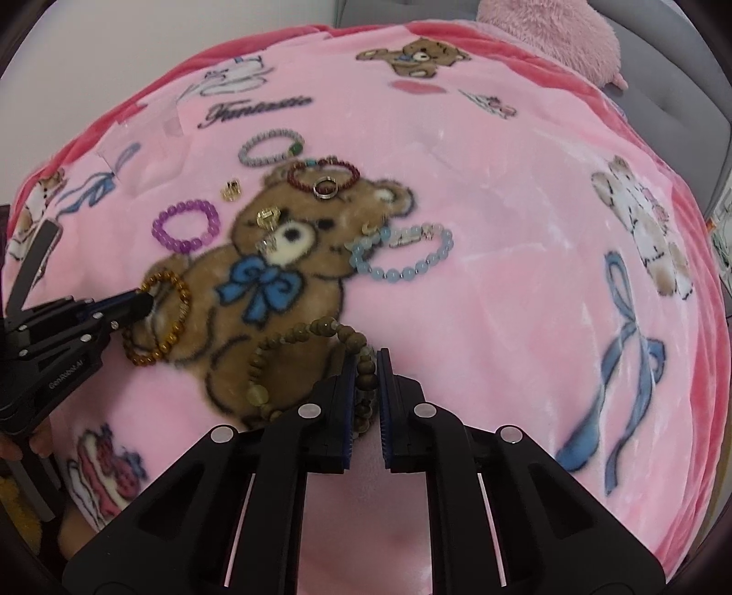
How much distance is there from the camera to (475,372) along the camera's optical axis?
0.451 feet

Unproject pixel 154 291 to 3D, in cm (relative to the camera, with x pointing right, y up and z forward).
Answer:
(-15.1, -0.2, 16.2)

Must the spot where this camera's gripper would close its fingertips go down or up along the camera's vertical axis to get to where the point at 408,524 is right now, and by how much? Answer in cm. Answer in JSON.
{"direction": "down", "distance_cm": 7.5}

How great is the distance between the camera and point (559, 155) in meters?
0.251

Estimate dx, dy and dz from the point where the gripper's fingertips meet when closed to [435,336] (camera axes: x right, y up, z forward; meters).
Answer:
(0.038, 0.011, 0.020)

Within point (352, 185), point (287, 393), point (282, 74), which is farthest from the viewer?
point (282, 74)

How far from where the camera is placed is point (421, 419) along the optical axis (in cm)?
7.2

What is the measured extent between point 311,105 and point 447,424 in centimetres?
36.3

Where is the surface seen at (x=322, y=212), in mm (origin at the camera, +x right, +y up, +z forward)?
(-31, 57, 202)

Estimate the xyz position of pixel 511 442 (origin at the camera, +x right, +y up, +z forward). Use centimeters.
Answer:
(4.0, -4.1, 6.0)

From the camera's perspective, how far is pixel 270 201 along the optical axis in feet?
0.699

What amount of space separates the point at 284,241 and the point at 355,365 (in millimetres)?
111

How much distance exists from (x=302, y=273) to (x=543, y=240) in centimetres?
18.1

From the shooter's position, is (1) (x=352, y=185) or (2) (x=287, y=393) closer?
(2) (x=287, y=393)

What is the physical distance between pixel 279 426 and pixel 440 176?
0.227 metres

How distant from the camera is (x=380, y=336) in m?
0.151

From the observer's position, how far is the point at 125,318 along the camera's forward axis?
0.135m

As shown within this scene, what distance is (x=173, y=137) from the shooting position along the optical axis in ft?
0.938

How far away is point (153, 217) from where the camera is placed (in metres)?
0.207

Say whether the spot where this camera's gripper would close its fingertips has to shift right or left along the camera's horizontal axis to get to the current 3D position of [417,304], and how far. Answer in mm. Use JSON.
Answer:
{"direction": "right", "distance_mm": 29}

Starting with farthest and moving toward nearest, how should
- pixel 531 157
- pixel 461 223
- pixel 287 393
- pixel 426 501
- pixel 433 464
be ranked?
pixel 531 157 → pixel 461 223 → pixel 287 393 → pixel 426 501 → pixel 433 464

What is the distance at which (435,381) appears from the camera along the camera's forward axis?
13.6 cm

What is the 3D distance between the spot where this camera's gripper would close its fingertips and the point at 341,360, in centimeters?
2.0

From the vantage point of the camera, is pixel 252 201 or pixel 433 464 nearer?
pixel 433 464

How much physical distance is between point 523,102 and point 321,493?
56.0 centimetres

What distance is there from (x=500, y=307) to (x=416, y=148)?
6.97 inches

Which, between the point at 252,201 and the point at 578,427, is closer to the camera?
the point at 578,427
